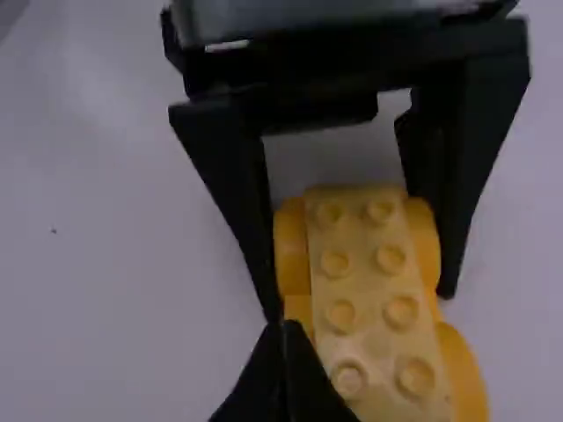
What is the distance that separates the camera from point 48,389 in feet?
0.426

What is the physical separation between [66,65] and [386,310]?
26.5 centimetres

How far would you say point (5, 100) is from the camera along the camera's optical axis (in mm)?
223

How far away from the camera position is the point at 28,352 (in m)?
0.138

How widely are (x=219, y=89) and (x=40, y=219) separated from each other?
13.2cm

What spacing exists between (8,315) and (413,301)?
163mm

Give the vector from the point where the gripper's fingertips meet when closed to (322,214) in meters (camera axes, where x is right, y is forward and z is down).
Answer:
(0.012, 0.015, -0.035)

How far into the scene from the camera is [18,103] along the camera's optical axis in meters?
0.221

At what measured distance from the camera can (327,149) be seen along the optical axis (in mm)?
178

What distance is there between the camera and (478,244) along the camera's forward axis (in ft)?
0.473

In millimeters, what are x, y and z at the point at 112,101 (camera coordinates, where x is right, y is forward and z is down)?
(-106, 214, -71)

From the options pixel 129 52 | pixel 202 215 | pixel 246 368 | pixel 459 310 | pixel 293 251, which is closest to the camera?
pixel 246 368

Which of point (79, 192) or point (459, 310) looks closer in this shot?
point (459, 310)

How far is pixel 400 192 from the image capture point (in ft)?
0.375

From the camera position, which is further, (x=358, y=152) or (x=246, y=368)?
(x=358, y=152)

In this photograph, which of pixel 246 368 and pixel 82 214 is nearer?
pixel 246 368

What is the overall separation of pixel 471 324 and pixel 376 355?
0.062 m

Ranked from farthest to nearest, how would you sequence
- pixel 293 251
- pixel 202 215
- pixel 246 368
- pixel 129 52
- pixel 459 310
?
pixel 129 52 → pixel 202 215 → pixel 459 310 → pixel 293 251 → pixel 246 368

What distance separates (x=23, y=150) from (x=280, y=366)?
209 mm

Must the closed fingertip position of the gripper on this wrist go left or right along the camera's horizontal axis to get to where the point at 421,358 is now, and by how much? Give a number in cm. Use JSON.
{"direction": "right", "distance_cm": 3.4}

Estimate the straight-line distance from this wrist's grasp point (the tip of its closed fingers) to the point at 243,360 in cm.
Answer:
4.2

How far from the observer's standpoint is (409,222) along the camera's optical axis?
0.364 feet

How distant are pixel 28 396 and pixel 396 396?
134mm

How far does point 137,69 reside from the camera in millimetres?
228

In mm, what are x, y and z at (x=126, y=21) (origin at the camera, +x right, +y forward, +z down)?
(-120, 261, -148)

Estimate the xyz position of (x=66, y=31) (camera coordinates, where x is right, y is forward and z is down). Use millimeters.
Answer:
(-165, 261, -141)

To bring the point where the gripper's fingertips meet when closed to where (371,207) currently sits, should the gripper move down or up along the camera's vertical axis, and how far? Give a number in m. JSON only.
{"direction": "up", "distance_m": 0.037}
